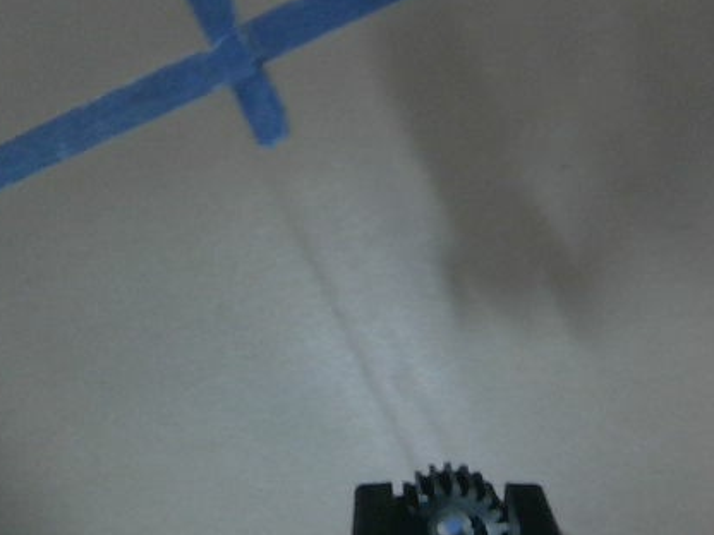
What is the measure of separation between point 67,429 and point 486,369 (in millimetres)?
120

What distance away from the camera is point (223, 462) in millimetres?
225

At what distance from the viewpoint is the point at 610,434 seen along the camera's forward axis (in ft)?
0.659

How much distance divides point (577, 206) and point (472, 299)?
1.33 inches

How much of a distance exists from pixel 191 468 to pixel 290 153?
0.318 ft

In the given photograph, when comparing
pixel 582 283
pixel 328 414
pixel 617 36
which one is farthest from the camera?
pixel 328 414

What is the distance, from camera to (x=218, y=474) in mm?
227

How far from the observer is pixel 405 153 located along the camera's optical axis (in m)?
0.185

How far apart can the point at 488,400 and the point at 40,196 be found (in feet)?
0.412

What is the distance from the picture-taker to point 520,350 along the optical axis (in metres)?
0.197

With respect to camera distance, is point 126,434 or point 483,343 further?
point 126,434

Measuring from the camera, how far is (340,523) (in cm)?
22.5

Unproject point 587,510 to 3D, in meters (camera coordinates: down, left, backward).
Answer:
(0.064, -0.061, -0.209)

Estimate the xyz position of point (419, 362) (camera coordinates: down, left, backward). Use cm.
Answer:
(2.4, -1.6, -20.4)

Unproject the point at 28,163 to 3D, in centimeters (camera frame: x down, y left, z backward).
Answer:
(-2.6, 8.3, -20.4)

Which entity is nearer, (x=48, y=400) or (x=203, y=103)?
(x=203, y=103)

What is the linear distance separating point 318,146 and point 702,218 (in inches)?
3.54

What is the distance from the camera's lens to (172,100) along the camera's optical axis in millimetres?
191

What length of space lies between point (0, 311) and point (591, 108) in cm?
16.3

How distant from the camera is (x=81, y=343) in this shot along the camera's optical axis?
220mm

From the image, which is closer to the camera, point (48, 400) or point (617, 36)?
point (617, 36)

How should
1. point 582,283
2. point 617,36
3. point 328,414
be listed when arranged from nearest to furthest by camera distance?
point 617,36 → point 582,283 → point 328,414

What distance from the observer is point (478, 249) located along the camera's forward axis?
0.190 metres
